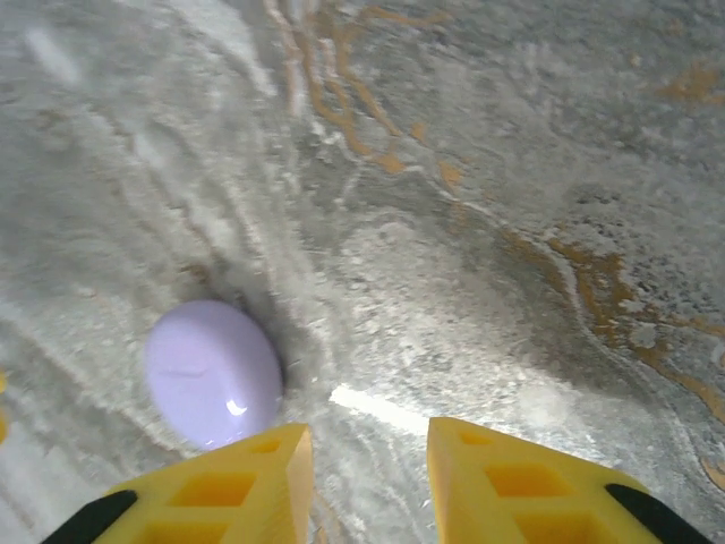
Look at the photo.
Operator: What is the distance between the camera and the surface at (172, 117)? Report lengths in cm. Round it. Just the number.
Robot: 14
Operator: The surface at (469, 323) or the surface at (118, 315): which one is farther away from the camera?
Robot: surface at (118, 315)
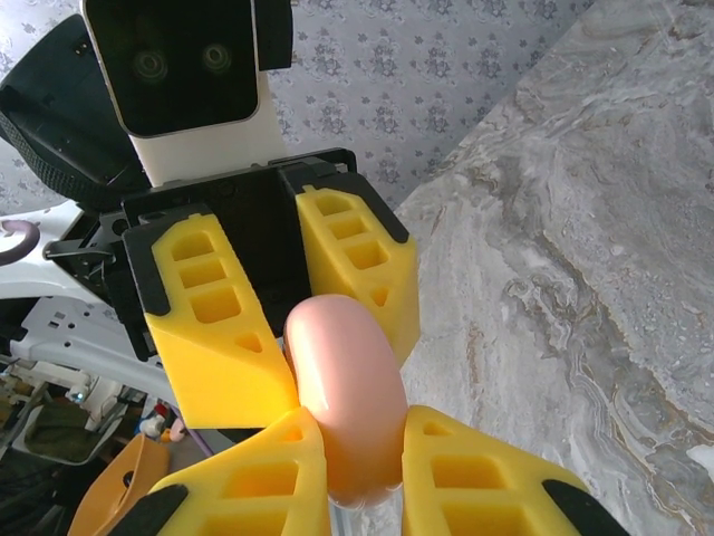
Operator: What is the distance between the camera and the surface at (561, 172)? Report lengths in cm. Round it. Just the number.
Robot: 48
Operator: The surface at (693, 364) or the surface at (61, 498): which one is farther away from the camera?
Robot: surface at (61, 498)
